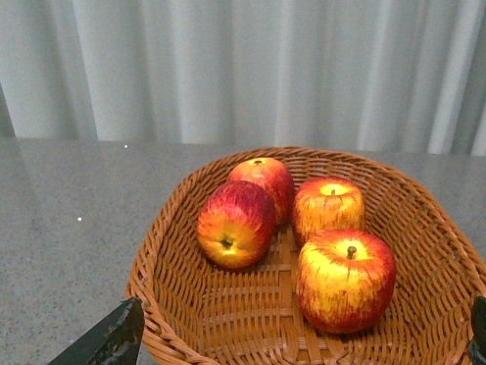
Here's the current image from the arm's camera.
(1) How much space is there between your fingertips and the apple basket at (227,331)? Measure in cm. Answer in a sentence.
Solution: From the end effector fingertips to the apple basket at (227,331) it is 19.0 cm.
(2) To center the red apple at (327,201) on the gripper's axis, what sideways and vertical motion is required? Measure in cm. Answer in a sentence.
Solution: To line the gripper up with the red apple at (327,201) in its own frame, it should move 4.4 cm to the right and 8.2 cm down.
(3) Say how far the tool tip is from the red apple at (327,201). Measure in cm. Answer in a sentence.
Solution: The red apple at (327,201) sits 23.8 cm from the gripper's fingertips.
